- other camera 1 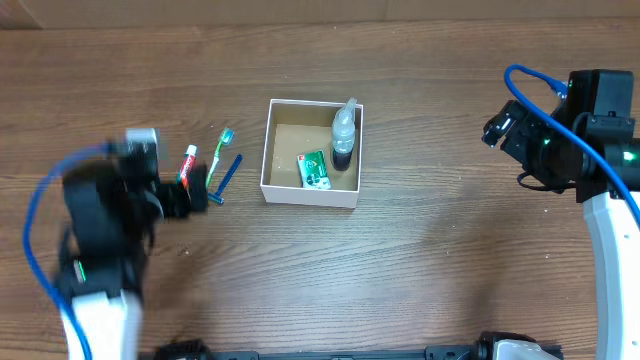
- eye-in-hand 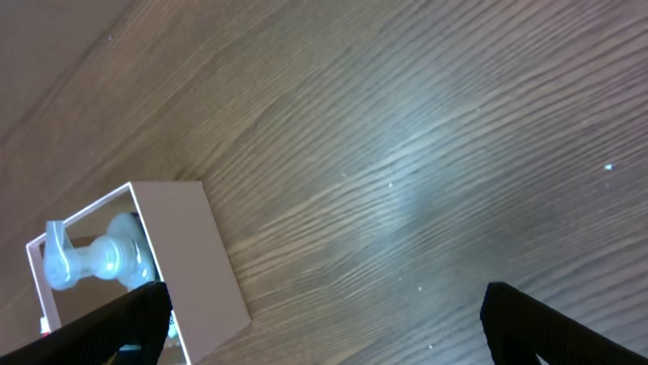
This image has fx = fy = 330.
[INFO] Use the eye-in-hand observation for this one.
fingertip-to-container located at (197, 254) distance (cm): 30.3
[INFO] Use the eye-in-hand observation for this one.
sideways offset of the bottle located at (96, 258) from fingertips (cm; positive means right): -20.5
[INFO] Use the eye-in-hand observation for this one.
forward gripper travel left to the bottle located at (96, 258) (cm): 16.7
